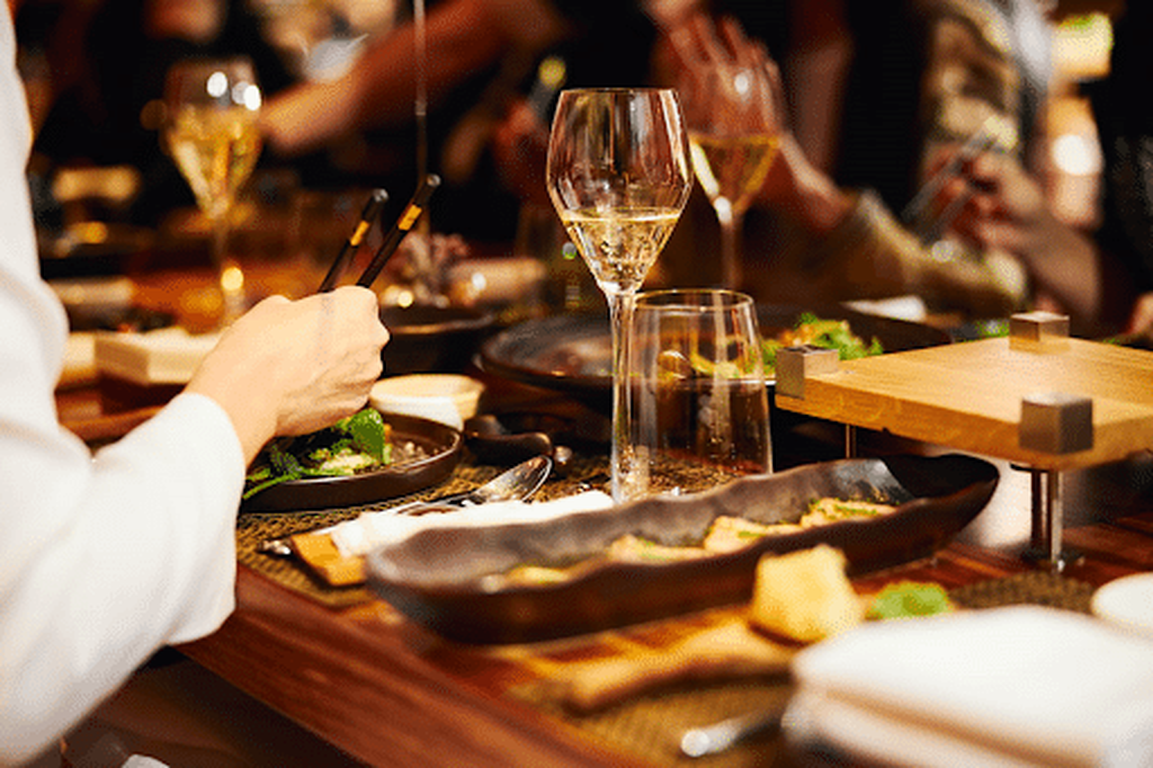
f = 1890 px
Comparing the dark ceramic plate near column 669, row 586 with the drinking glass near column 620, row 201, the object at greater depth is the drinking glass.
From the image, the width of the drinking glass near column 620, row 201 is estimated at 7 cm.
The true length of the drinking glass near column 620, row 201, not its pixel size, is 22 cm.
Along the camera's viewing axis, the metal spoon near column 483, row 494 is 104 cm out.
